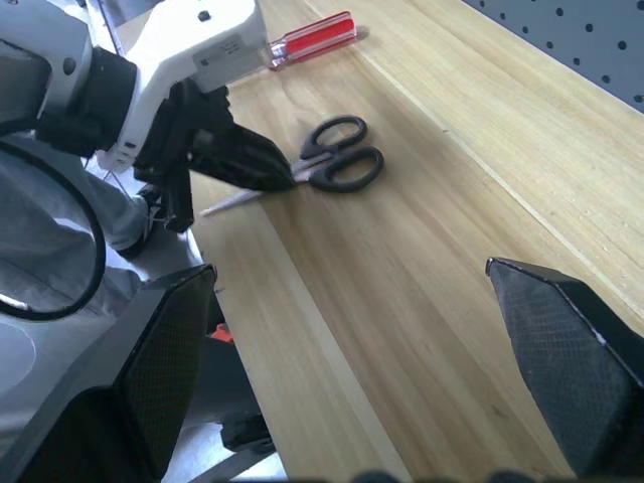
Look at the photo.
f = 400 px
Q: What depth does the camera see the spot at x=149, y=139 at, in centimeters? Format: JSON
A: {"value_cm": 20.8}
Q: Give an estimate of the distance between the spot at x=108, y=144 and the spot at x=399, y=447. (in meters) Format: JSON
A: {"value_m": 0.211}
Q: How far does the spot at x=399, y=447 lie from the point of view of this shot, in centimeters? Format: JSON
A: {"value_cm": 19.3}
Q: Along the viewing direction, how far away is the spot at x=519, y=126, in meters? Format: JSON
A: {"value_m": 0.265}
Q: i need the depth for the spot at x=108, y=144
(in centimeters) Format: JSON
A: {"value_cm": 20.2}
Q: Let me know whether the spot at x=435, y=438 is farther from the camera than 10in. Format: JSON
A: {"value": false}
